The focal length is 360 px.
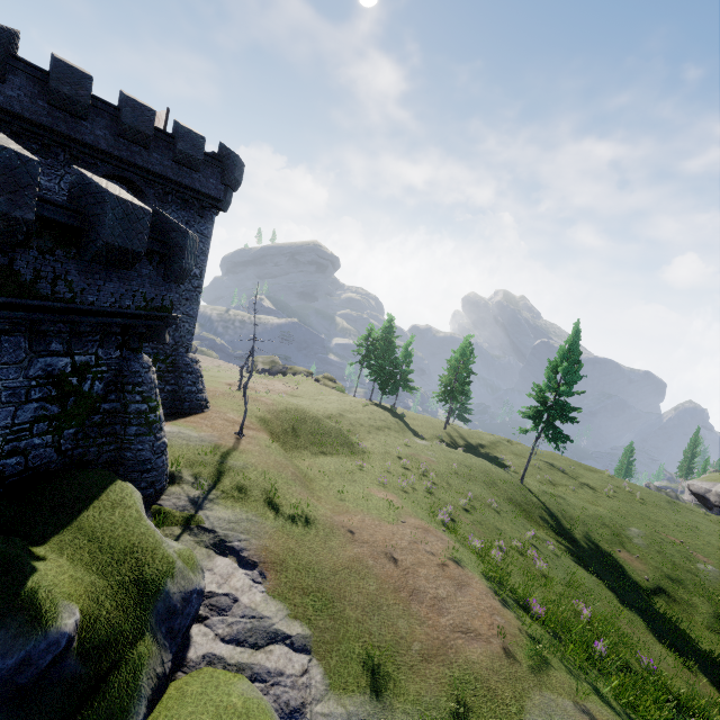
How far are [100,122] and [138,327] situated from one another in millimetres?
11975

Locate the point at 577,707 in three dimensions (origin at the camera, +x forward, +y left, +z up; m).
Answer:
(9.38, -5.67, -9.04)

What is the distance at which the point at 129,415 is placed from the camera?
1240 cm

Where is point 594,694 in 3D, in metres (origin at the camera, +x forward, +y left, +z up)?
(10.19, -6.64, -9.47)

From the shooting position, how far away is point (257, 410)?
25.5 m

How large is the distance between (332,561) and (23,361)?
11.1 metres

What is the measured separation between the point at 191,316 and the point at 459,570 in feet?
65.1

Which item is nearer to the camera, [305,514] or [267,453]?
[305,514]

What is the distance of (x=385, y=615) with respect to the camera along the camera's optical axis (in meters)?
11.3

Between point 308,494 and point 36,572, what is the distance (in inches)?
429

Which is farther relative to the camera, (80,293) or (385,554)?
(385,554)

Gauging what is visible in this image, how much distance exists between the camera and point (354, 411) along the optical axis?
39156 mm

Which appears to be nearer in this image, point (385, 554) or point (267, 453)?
point (385, 554)

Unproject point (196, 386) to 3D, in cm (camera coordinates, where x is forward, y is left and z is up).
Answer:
(2236, 1017, -164)

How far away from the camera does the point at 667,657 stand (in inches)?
671

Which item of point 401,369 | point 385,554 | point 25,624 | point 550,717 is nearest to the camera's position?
point 25,624

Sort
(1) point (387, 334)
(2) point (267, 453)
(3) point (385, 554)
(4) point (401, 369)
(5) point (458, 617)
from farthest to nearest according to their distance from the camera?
(1) point (387, 334) > (4) point (401, 369) > (2) point (267, 453) > (3) point (385, 554) > (5) point (458, 617)

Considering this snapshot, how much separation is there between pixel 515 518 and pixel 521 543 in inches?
174

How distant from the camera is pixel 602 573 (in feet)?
77.3

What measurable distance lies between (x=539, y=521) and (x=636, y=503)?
17955mm

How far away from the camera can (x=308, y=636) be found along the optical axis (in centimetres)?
1018

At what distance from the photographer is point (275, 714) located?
304 inches

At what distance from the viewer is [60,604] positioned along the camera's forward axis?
7.40 metres
